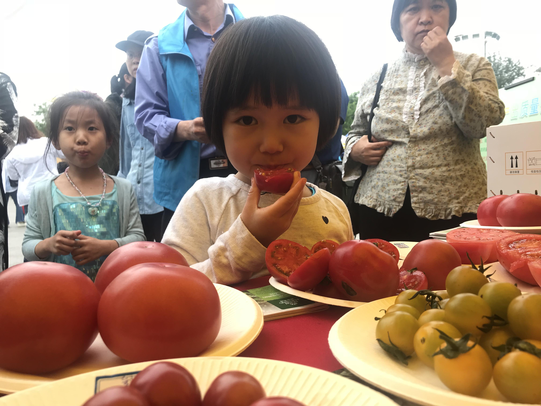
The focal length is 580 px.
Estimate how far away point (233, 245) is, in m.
1.216
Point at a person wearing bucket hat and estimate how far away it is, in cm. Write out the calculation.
Location: (138, 145)
Endpoints: (129, 36), (148, 239)
Span in the image = sqrt((148 - 129)^2 + (239 - 36)^2) = 204 px
True span ≈ 88.0 cm
Depth = focal length * true span / span in the image = 580 * 88.0 / 204 = 250.2 cm
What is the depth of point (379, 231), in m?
2.162
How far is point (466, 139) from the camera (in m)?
2.001
